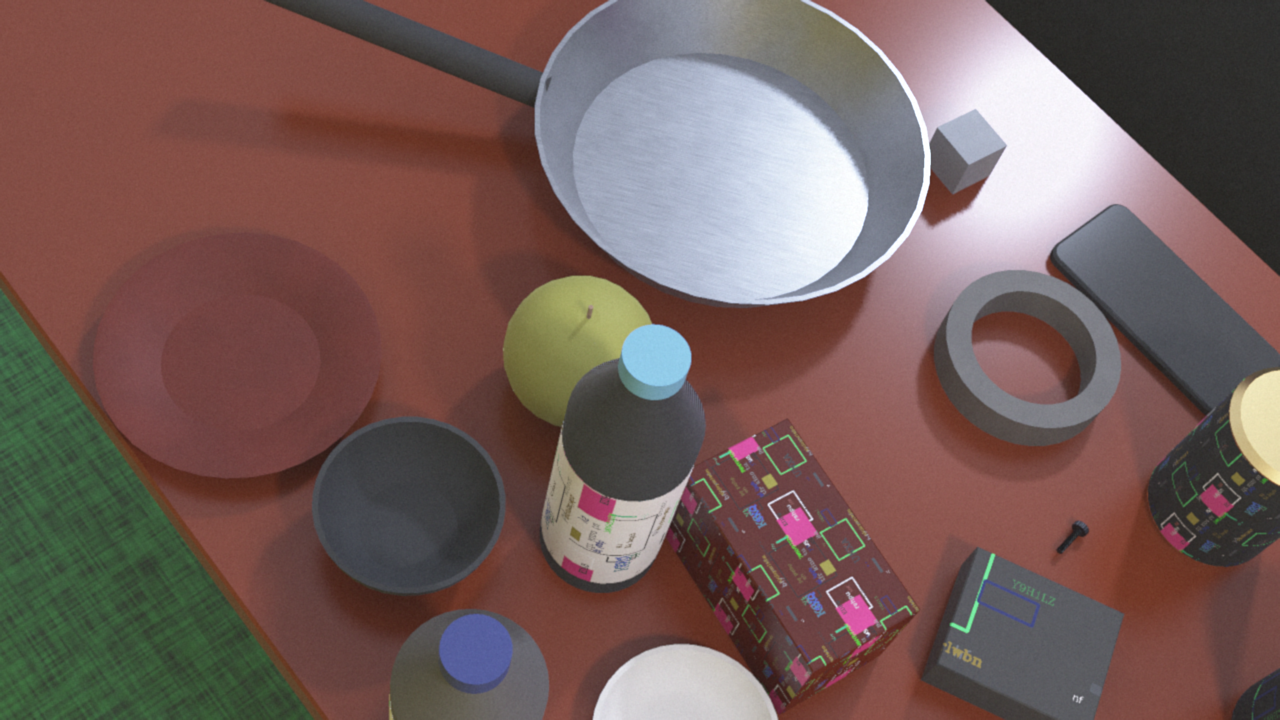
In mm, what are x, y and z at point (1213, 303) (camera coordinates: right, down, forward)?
(355, -35, 976)

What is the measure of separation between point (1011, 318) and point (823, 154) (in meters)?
0.156

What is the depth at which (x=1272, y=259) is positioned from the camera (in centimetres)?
121.3

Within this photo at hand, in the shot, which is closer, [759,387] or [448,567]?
[448,567]

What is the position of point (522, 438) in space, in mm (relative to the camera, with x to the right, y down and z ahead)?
(-65, 43, 873)

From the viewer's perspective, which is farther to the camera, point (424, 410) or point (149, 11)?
point (149, 11)

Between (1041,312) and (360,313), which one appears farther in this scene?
(1041,312)

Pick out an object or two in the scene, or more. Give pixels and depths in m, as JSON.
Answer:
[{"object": "plate", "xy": [237, 355], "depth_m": 0.868}, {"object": "can", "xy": [1224, 478], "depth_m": 0.831}]

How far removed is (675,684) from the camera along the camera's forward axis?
0.812 metres

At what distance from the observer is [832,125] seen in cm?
100.6

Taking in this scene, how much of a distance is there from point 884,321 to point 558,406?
22.6cm

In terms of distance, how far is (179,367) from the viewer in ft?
2.820

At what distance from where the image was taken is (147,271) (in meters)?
0.872

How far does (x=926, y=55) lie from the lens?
1.051m

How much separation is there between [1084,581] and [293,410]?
0.448 m

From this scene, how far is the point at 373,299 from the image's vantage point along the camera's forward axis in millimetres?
902

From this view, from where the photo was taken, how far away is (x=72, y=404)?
1.834 metres

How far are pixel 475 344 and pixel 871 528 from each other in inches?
9.68
